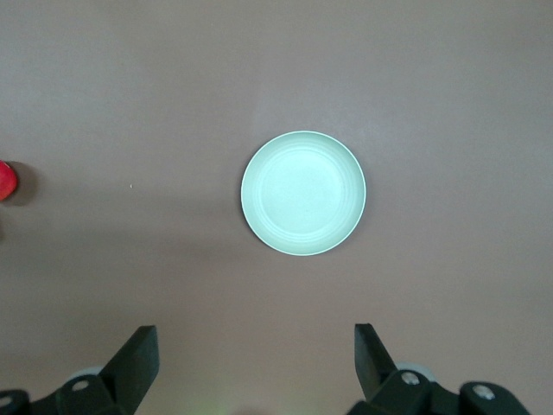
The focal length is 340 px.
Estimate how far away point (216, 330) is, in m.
0.66
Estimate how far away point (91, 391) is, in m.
0.10
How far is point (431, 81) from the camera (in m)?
0.60
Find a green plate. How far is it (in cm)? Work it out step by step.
Position in the image: (304, 190)
Edges: (275, 248), (331, 137)
Size in pixels = sqrt((331 - 275)^2 + (248 - 137)^2) = 124 px
True size ≈ 22.4 cm
Depth = focal length * true size / size in pixels = 340 * 22.4 / 124 = 61.4 cm
